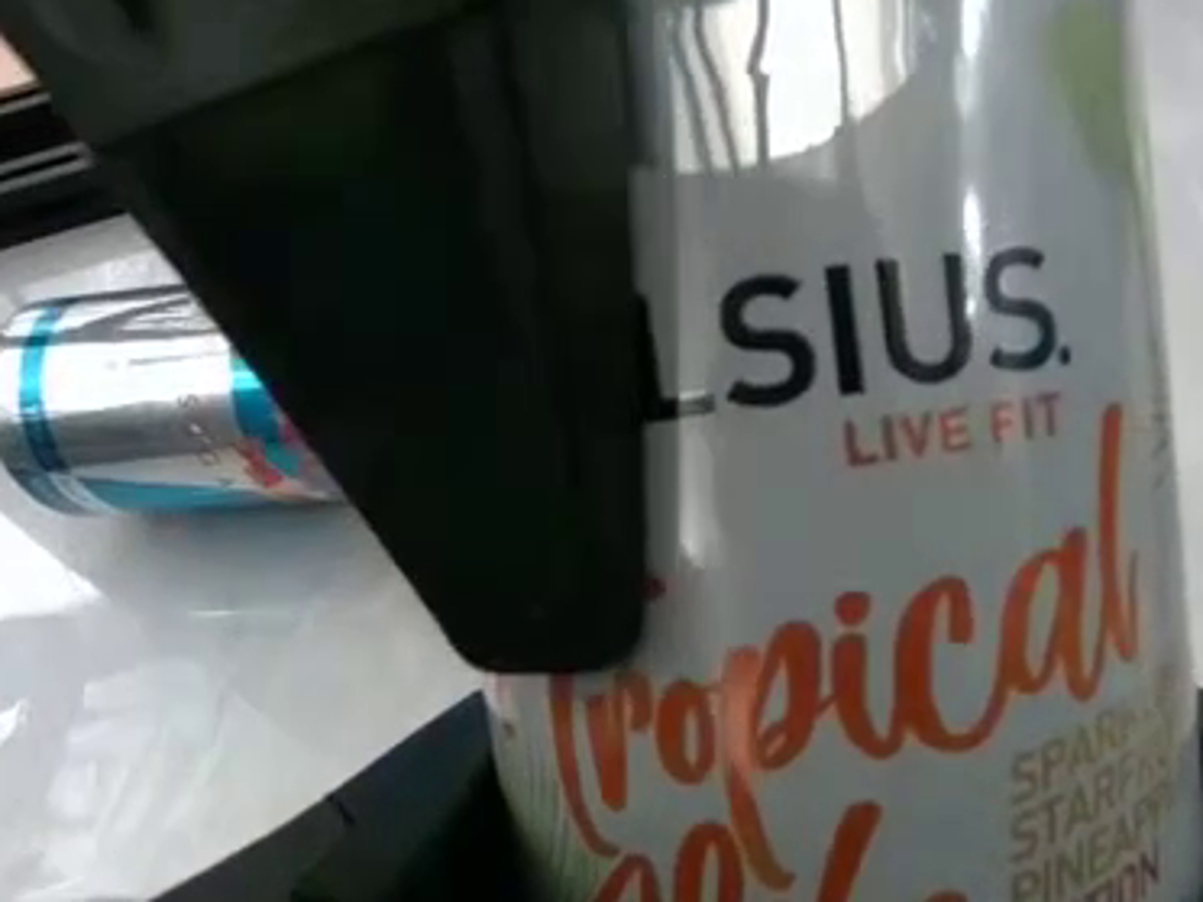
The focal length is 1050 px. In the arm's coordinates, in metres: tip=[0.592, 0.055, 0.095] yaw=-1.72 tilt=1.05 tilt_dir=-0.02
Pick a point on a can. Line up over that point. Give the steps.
Can: pixel (134, 425)
Going straight down, the gripper lands at: (851, 726)
Error right in the picture ≈ -0.154 m
Error up in the picture ≈ 0.106 m
Picture right, in the arm's axes = (cos(yaw), sin(yaw)) = (cos(-1.72), sin(-1.72)) = (-0.149, -0.989)
Picture up, in the arm's axes = (-sin(yaw), cos(yaw)) = (0.989, -0.149)
Move = error right · picture right + error up · picture up = -0.154 · (-0.149, -0.989) + 0.106 · (0.989, -0.149) = (0.128, 0.137) m
New position = tip + move = (0.592, 0.055) + (0.128, 0.137) = (0.720, 0.192) m
Distance to move = √(0.128² + 0.137²) = 0.187 m
Lined up before the move (within 0.02 m)? 0.187 ≥ 0.02, so no
